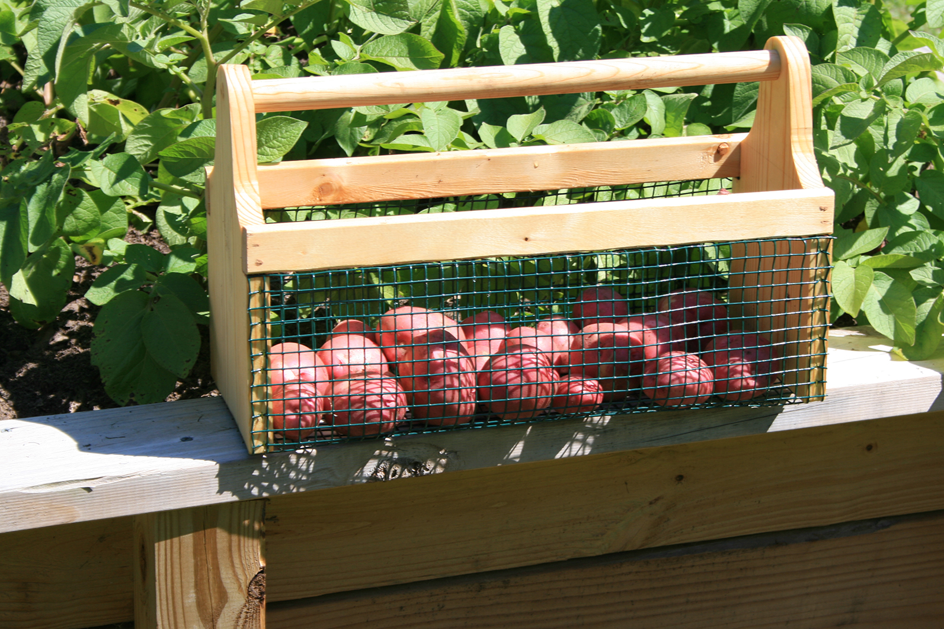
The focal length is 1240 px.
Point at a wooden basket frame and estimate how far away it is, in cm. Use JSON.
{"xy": [535, 229], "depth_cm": 89.7}
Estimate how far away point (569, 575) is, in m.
1.104
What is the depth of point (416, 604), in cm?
106.6
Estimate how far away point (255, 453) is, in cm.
90.4
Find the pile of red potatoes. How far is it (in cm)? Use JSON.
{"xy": [516, 363], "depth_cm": 91.8}
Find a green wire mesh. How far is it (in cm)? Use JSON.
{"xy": [519, 359], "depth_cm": 91.6}
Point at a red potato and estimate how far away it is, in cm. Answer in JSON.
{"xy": [439, 378], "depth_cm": 91.0}
